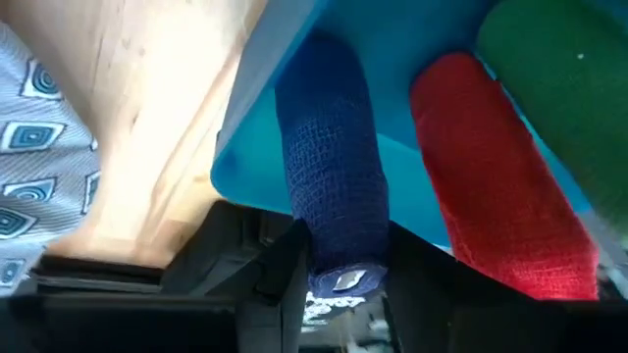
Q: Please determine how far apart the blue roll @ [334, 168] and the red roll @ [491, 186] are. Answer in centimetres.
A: 6 centimetres
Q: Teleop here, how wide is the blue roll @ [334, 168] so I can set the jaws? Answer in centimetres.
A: 3 centimetres
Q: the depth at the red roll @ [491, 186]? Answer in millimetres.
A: 116 millimetres
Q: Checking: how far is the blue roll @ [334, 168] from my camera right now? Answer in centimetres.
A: 10 centimetres
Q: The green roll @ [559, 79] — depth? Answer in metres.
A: 0.11 metres
